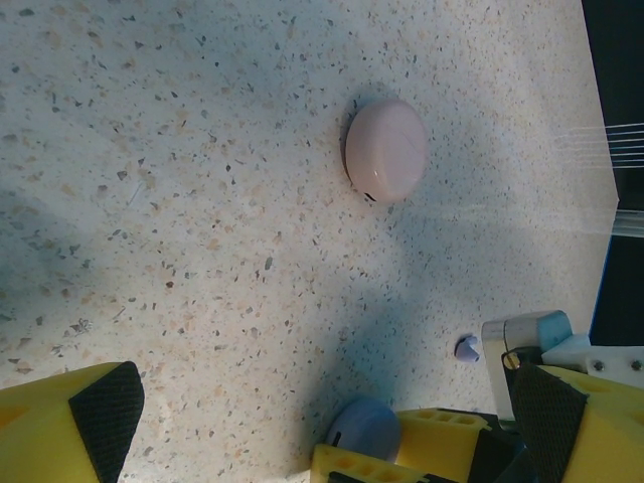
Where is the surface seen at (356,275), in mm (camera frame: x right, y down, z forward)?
(18, 18, 201)

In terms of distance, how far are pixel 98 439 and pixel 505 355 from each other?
127mm

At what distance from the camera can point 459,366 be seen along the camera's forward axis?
0.30 metres

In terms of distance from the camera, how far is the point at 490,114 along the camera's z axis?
29.2 cm

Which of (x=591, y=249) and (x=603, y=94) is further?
(x=591, y=249)

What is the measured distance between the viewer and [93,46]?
4.22 inches

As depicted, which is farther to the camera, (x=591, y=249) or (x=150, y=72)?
(x=591, y=249)

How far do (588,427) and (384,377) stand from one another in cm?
17.0

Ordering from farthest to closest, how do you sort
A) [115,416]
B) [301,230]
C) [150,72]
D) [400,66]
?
[400,66] → [301,230] → [150,72] → [115,416]

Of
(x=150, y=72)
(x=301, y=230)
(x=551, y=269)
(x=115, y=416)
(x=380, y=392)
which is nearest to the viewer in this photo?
(x=115, y=416)

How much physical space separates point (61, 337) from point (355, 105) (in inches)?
5.87

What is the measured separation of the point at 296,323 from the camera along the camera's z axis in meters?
0.17

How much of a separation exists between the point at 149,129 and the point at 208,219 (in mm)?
35

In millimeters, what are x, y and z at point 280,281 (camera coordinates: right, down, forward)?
(-18, 17, 165)

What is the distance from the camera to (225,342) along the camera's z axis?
0.491 feet

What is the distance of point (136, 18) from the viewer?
11.4 cm

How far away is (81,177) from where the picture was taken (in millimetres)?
109

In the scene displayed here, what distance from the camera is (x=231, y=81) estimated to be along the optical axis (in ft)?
0.46

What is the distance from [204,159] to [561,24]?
417 mm

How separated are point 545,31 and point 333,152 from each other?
12.04 inches

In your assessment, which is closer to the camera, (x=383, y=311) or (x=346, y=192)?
(x=346, y=192)

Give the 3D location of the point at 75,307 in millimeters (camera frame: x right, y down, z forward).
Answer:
(-71, 19, 112)

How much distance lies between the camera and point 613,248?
764mm
